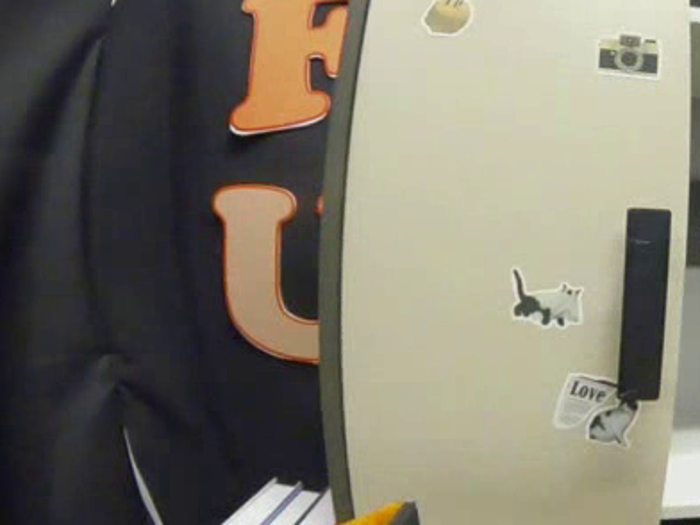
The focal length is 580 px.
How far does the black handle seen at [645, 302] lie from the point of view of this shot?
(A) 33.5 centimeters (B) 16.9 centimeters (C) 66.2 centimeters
(A)
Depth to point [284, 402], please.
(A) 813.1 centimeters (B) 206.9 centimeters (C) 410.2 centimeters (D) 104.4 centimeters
(D)
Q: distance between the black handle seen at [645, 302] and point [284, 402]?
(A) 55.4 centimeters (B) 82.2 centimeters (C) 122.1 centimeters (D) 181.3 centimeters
(B)
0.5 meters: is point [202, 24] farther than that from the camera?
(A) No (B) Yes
(B)
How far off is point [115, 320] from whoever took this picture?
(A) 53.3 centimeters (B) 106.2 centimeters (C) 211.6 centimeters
(B)
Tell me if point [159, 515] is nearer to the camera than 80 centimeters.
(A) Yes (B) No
(B)
